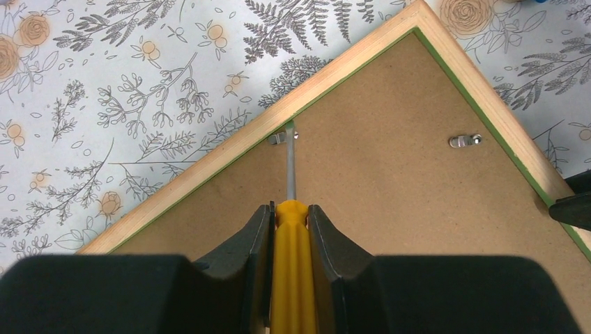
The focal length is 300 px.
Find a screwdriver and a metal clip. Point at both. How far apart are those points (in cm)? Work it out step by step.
Screwdriver: pixel (292, 290), depth ≈ 10.0 cm
Metal clip: pixel (462, 140), depth ≈ 21.1 cm
Gap across the image ≈ 13.4 cm
Depth gap = 21.1 - 10.0 = 11.1 cm
Straight-line distance = sqrt(gap across the image^2 + depth gap^2) = sqrt(13.4^2 + 11.1^2) = 17.4 cm
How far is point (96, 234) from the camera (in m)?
0.250
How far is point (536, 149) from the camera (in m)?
0.202
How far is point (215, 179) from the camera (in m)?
0.231
